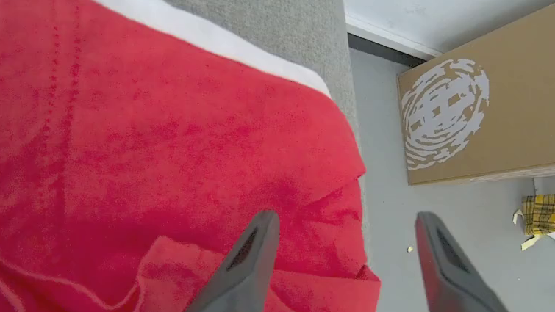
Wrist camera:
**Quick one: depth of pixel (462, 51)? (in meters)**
Approximately 0.643 m.

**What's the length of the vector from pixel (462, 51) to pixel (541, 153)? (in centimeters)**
Approximately 24.2 cm.

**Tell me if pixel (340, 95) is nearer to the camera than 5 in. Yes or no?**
No.

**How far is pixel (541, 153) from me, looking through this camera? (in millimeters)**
Approximately 520 mm.

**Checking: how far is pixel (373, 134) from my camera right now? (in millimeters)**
Approximately 718 mm.

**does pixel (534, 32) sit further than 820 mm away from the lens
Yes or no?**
No.

